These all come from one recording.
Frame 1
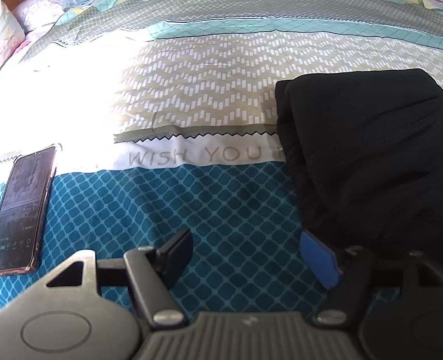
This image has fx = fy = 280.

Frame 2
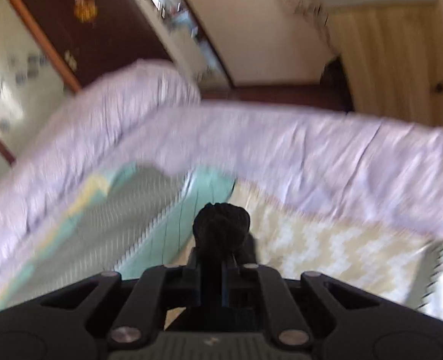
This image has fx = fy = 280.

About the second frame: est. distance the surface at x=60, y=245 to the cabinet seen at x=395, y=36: 1037 millimetres
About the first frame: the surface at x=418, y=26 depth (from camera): 484 millimetres
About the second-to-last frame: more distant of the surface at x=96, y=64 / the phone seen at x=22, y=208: the surface at x=96, y=64
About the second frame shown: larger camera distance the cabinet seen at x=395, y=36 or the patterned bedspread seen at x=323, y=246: the cabinet
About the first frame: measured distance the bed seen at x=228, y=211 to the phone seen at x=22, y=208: 215 millimetres
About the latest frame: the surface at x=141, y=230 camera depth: 408 millimetres
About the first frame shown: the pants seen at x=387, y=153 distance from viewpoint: 154 millimetres
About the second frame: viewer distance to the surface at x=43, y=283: 425 millimetres
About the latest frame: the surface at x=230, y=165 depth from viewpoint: 410 millimetres
